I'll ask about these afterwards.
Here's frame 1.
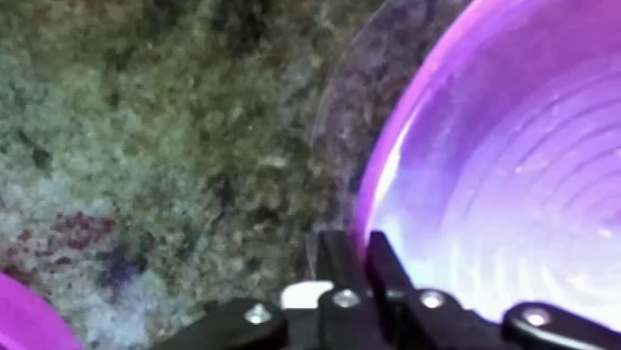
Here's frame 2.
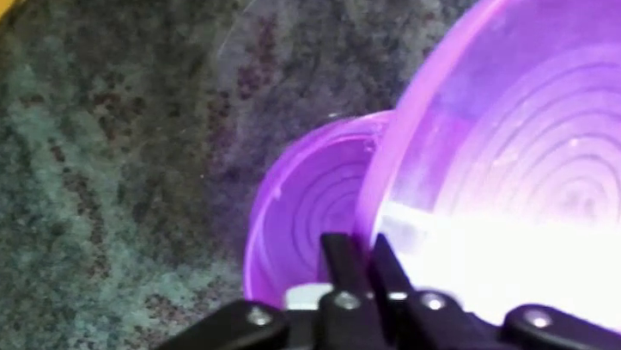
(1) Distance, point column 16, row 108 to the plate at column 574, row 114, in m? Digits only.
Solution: 0.194
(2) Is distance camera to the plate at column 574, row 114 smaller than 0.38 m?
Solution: yes
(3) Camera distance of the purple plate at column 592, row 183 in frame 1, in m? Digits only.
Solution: 0.185
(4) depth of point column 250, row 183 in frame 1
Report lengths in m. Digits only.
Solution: 0.186
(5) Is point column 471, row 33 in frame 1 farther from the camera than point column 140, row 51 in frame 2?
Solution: no
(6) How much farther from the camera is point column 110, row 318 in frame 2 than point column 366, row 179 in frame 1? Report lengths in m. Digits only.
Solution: 0.098
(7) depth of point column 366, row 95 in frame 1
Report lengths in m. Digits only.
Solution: 0.184
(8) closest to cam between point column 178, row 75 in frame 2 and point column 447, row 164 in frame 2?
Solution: point column 447, row 164 in frame 2
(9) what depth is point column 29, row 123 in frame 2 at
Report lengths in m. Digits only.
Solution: 0.239
